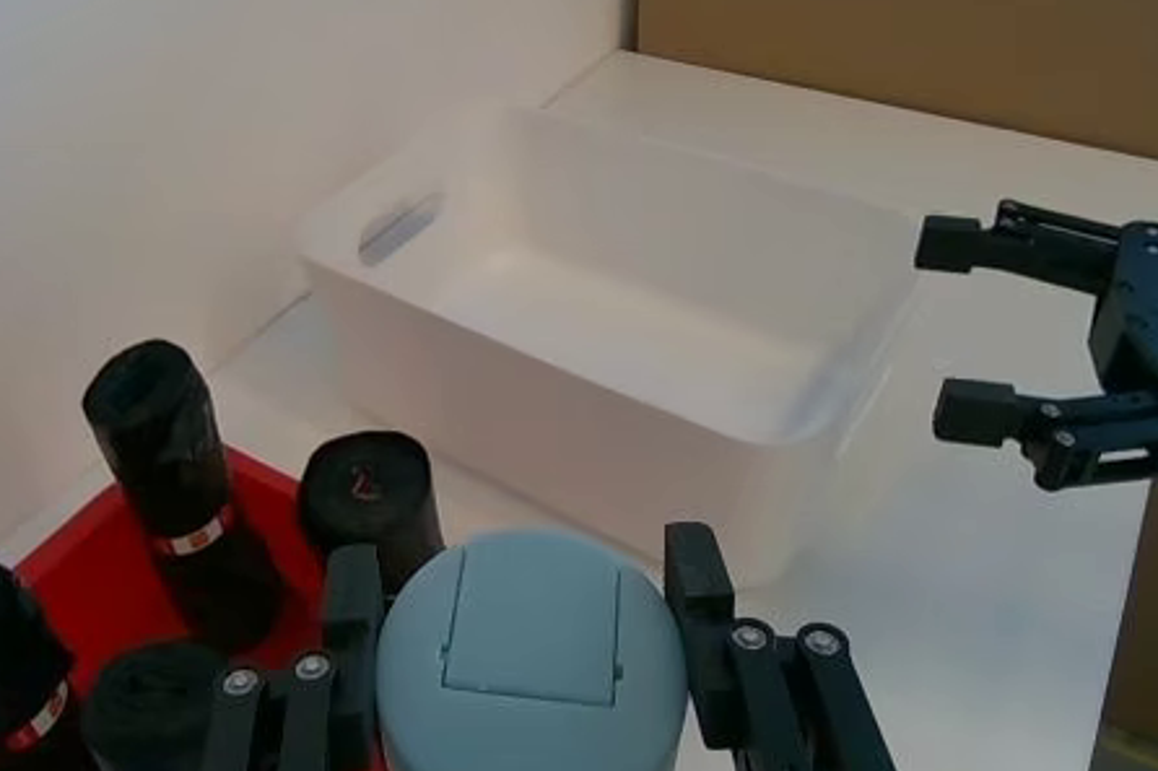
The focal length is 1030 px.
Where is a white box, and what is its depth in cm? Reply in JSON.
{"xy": [629, 325], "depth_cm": 64.2}
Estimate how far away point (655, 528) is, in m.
0.477
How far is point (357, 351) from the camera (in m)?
0.557
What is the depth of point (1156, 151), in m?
0.766
